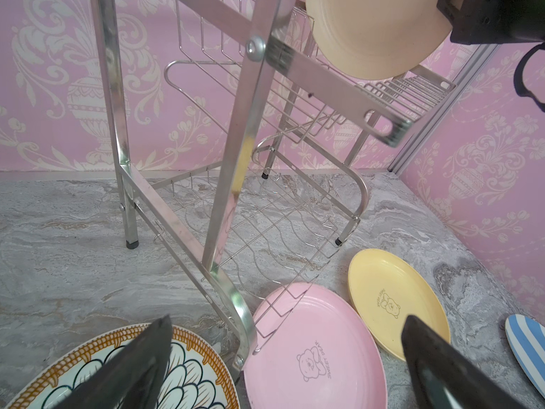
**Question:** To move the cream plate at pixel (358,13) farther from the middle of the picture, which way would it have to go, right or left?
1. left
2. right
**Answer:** 2. right

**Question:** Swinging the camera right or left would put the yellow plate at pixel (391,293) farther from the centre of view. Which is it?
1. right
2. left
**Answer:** 2. left

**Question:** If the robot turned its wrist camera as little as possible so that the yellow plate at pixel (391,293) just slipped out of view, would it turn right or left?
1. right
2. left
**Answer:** 2. left

